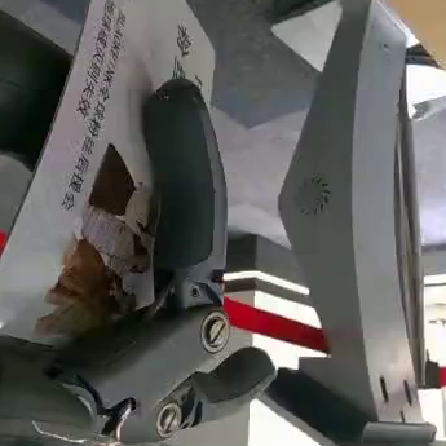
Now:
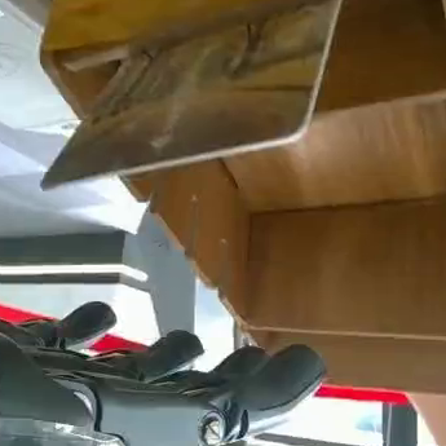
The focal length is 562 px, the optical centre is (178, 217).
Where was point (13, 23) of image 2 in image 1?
out of view
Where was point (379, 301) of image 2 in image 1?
out of view
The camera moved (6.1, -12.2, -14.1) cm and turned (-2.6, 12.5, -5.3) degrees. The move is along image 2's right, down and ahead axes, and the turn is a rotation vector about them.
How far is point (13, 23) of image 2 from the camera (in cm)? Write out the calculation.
Same point in image 1: out of view, so can't triangulate
Depth by eye ≈ 20.1 cm
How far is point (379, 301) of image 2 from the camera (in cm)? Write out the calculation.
Same point in image 1: out of view, so can't triangulate
Depth by eye ≈ 20.4 cm
